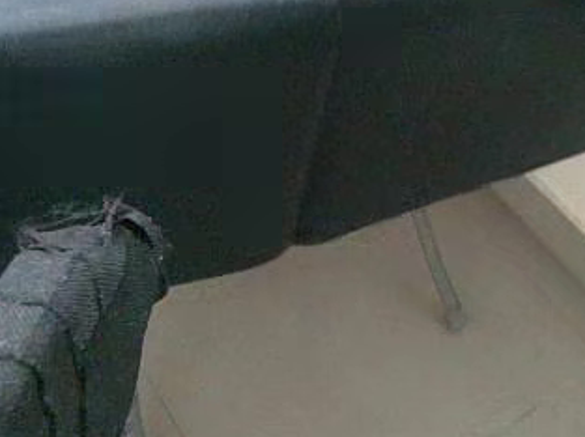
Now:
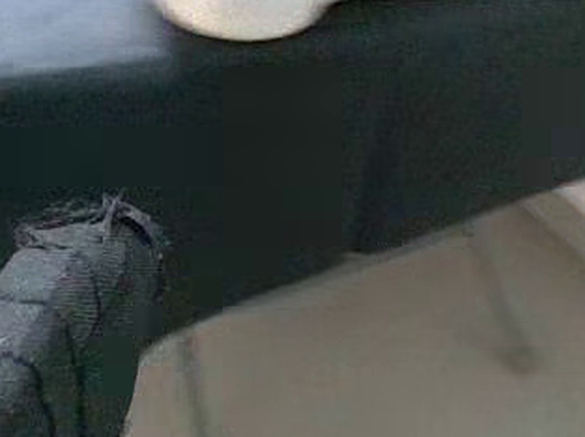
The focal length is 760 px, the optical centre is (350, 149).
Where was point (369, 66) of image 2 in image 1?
moved
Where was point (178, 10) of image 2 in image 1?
moved
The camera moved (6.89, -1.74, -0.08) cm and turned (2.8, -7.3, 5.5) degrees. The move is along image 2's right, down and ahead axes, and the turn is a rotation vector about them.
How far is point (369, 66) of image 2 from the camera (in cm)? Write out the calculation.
Same point in image 1: it moved, so can't triangulate
Depth: about 22.4 cm
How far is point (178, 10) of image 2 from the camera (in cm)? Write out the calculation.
Same point in image 1: it moved, so can't triangulate
Depth: about 20.8 cm
